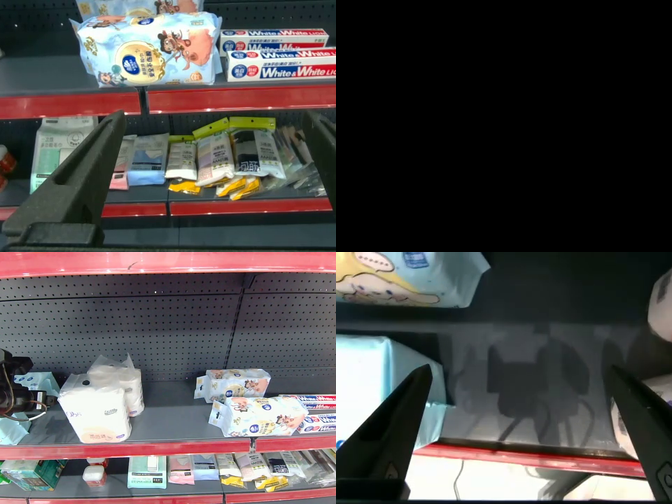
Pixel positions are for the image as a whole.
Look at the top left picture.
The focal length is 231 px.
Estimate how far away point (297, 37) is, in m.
0.45
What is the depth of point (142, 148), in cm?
80.2
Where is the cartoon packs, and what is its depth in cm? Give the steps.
Pixel: (146, 45)
Edges: (148, 17), (150, 84)
Apparent size = √((150 − 148)² + (84 − 17)²) = 67 px
Actual size ≈ 10.5 cm
Distance = focal length × actual size / apparent size = 231 × 10.5 / 67 = 36.2 cm
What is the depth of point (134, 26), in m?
0.35
